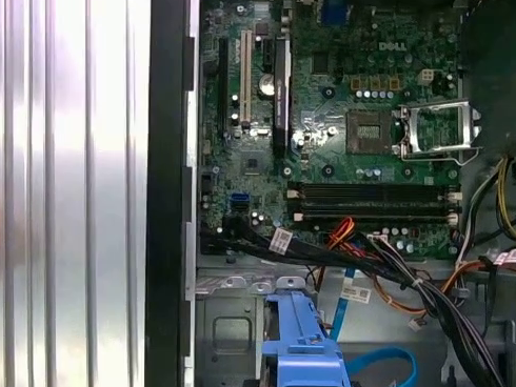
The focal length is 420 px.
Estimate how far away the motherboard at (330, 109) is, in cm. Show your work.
Physical span ≈ 20.3 cm
Edge pixels: (329, 231), (332, 22)
Span in the image = sqrt((332 - 329)^2 + (231 - 22)^2) = 209 px
Distance = focal length * physical span / span in the image = 420 * 20.3 / 209 = 40.8 cm
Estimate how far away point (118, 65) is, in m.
0.41
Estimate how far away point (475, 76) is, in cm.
38.1
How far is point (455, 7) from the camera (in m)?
0.38
